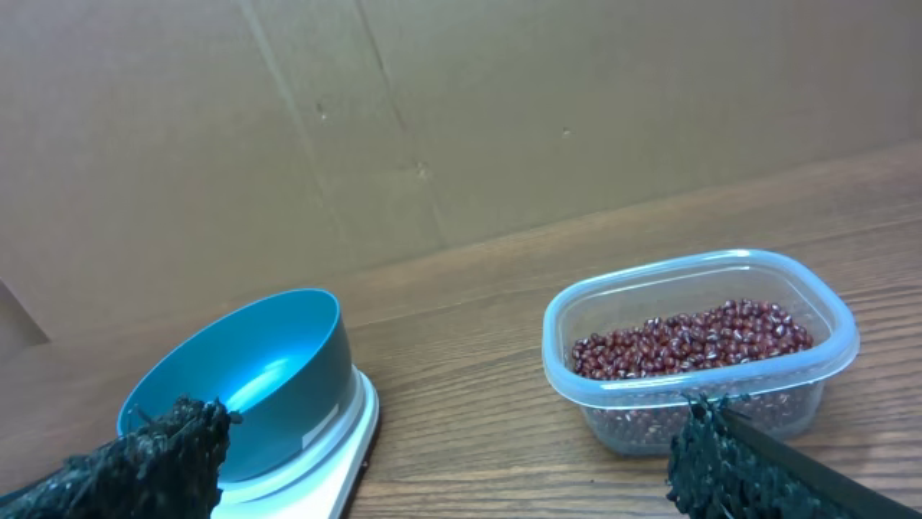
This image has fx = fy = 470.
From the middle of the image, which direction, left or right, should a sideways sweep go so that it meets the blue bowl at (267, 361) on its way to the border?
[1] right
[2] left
2
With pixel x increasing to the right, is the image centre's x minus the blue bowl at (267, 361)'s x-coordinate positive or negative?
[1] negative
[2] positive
2
